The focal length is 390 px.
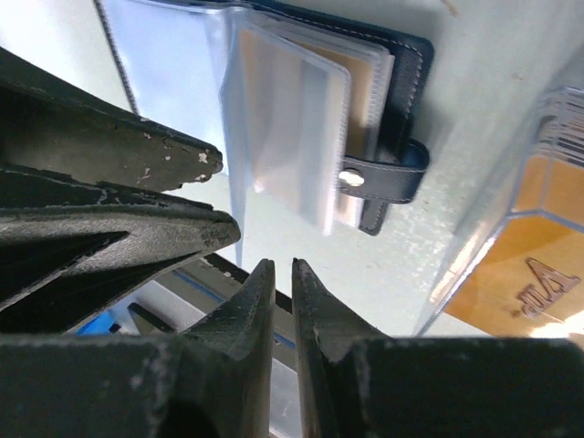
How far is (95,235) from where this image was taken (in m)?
0.100

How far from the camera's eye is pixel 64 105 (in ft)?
0.350

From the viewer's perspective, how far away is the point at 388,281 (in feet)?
0.783

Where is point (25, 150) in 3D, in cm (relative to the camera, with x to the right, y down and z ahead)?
(-7.9, -2.0, 11.3)

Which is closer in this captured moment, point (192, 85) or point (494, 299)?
point (494, 299)

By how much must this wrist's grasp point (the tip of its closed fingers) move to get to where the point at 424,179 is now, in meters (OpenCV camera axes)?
(0.062, -0.035, 0.024)

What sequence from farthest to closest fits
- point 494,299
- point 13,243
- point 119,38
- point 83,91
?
point 119,38, point 494,299, point 83,91, point 13,243

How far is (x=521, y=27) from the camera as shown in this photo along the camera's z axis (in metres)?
0.118

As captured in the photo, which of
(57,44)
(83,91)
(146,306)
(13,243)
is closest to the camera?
(13,243)

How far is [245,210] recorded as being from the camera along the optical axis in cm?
26.5

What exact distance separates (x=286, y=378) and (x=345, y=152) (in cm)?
36.6

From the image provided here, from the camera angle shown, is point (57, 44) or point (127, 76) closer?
point (127, 76)

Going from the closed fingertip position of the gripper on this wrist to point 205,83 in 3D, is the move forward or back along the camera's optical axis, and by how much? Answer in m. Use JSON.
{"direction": "forward", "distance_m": 0.031}

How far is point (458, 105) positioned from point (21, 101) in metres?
0.139

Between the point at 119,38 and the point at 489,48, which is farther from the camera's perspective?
the point at 119,38

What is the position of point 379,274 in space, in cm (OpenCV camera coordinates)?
(5.2, 3.3, 23.8)

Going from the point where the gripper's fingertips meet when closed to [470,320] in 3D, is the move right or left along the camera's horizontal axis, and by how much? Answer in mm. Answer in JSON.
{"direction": "right", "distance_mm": 77}

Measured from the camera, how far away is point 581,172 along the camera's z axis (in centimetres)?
10.0

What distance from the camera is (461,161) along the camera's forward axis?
15.9cm

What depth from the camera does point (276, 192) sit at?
0.680ft

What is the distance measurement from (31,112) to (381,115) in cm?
11.5

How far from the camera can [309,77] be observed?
0.143 meters

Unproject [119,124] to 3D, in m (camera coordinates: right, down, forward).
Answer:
(-0.052, -0.028, 0.116)

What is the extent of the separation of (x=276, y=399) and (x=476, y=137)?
50.4 cm

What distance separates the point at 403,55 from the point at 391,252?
11.4 cm

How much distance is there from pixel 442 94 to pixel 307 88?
49mm

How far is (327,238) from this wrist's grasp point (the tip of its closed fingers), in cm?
9.5
